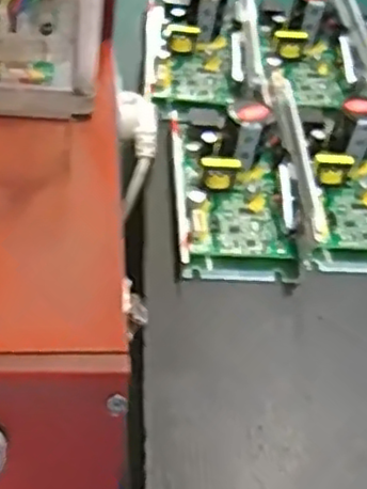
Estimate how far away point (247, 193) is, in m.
0.422
